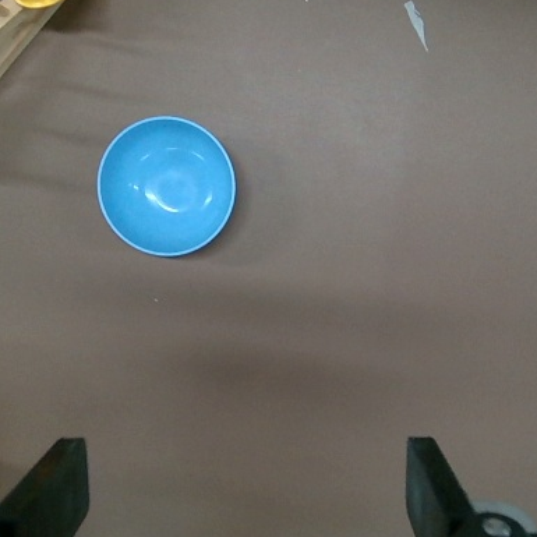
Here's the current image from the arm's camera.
**The blue bowl less wide than 50 mm?**
no

